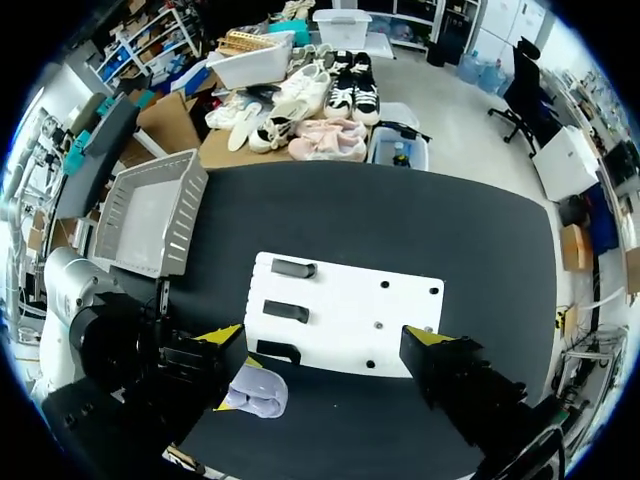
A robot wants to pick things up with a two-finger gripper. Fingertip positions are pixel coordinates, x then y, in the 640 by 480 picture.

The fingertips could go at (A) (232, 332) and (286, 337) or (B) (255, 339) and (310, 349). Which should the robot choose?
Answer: B

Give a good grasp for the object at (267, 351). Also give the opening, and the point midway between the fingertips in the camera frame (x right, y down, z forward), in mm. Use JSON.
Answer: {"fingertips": [[279, 361], [283, 335]], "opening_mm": 42, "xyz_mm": [-62, 142, 280]}

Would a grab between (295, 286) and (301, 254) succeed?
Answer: Yes

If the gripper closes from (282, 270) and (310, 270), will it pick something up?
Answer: No

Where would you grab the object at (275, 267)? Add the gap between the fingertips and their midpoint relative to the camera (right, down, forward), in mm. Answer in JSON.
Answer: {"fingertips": [[294, 284], [299, 256]], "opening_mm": 41, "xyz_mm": [-41, 28, 306]}

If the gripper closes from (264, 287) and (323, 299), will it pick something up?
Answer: No

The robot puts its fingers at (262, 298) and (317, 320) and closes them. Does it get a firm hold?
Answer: Yes

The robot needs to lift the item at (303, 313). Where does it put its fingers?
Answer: [[286, 324], [291, 296]]

